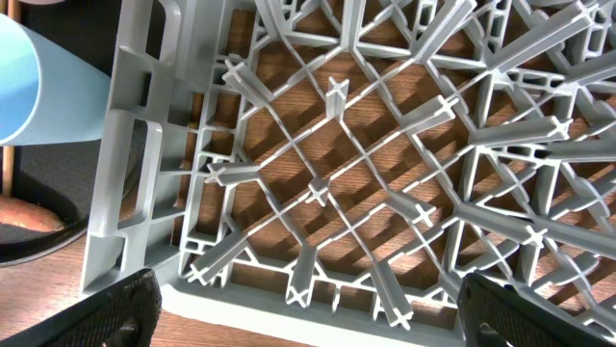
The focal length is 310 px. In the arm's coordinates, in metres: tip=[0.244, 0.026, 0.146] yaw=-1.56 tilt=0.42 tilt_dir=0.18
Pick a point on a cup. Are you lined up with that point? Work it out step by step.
Cup: at (39, 92)
Spot straight below the gripper: (320, 213)
Offset right in the picture ≈ -0.157 m
Offset up in the picture ≈ 0.078 m
Picture right, in the arm's axes = (cos(yaw), sin(yaw)) = (cos(-1.56), sin(-1.56)) = (0.011, -1.000)
Picture up, in the arm's axes = (-sin(yaw), cos(yaw)) = (1.000, 0.011)
Move = offset right × picture right + offset up × picture up = -0.157 × (0.011, -1.000) + 0.078 × (1.000, 0.011) = (0.076, 0.158) m
Goal = tip + move = (0.244, 0.026) + (0.076, 0.158) = (0.320, 0.184) m
Length of the move = √(0.076² + 0.158²) = 0.175 m
Lined up (within 0.02 m)? 0.175 ≥ 0.02, so no
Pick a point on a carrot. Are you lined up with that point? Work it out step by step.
Carrot: at (24, 217)
Spot straight below the gripper: (320, 213)
Offset right in the picture ≈ -0.248 m
Offset up in the picture ≈ -0.007 m
Picture right, in the arm's axes = (cos(yaw), sin(yaw)) = (cos(-1.56), sin(-1.56)) = (0.011, -1.000)
Picture up, in the arm's axes = (-sin(yaw), cos(yaw)) = (1.000, 0.011)
Move = offset right × picture right + offset up × picture up = -0.248 × (0.011, -1.000) + (-0.007) × (1.000, 0.011) = (-0.010, 0.248) m
Goal = tip + move = (0.244, 0.026) + (-0.010, 0.248) = (0.234, 0.274) m
Length of the move = √((-0.010)² + 0.248²) = 0.248 m
Lined up (within 0.02 m)? 0.248 ≥ 0.02, so no
